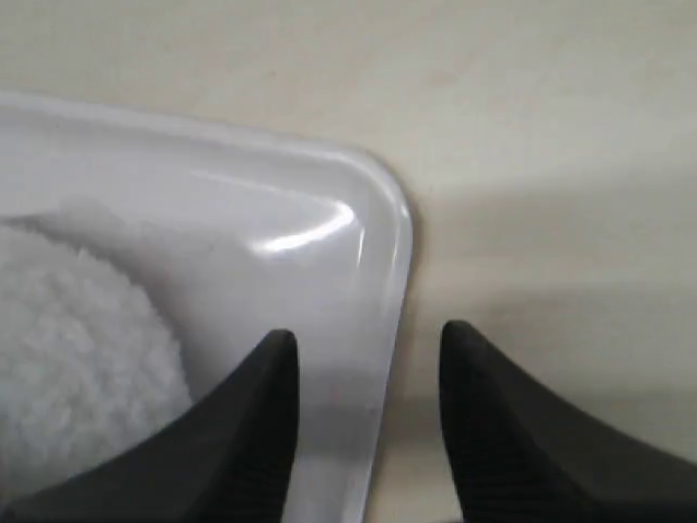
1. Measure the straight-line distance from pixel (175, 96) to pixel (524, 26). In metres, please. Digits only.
0.127
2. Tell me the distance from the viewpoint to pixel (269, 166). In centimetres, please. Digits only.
19.7
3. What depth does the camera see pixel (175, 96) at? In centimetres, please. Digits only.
20.4
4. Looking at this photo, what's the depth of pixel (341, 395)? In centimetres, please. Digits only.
19.8
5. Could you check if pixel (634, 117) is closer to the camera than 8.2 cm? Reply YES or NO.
NO
